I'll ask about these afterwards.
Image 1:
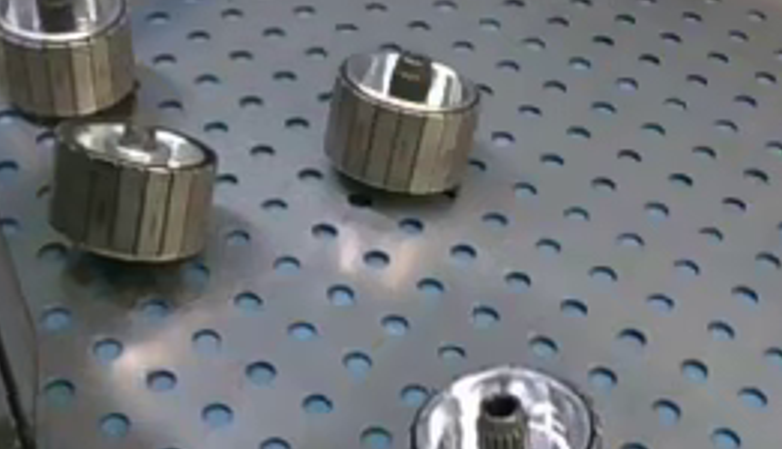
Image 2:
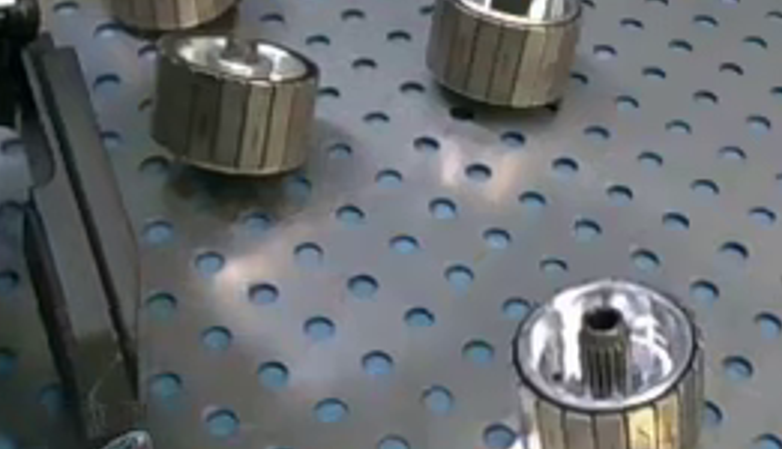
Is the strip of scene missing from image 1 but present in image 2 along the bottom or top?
bottom

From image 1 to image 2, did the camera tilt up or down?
down

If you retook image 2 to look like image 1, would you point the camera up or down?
up

